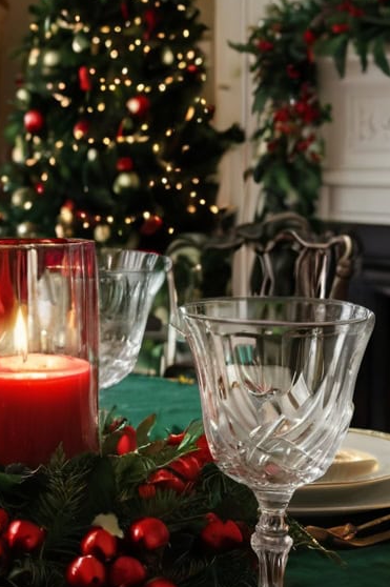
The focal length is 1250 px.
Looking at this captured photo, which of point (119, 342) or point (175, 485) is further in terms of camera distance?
point (119, 342)

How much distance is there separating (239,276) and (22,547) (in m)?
3.41

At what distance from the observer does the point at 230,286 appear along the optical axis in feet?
13.8

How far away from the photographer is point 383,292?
369 cm

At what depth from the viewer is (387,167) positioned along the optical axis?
142 inches

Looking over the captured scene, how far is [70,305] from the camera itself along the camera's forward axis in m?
0.90

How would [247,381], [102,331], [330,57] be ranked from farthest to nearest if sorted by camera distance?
[330,57], [102,331], [247,381]

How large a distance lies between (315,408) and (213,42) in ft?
12.3

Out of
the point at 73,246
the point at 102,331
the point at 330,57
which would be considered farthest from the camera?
the point at 330,57

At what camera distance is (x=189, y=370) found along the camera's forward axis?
2.46m

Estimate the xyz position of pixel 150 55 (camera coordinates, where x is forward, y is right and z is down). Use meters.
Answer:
(3.87, -0.14, -0.73)

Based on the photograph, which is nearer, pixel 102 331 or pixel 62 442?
pixel 62 442

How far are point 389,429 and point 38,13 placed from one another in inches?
66.0

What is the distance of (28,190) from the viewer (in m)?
3.92

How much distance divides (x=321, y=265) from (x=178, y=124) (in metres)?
2.04

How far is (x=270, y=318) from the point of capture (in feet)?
3.05

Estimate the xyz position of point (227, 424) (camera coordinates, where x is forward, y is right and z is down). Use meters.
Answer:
(0.77, 0.02, 0.08)

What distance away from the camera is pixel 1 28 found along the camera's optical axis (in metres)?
4.28

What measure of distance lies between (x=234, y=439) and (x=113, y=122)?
10.2 ft

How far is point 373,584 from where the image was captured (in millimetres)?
896

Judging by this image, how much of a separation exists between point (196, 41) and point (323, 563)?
3211 mm

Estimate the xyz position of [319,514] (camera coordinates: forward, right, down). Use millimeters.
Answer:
(1021, 101, 181)
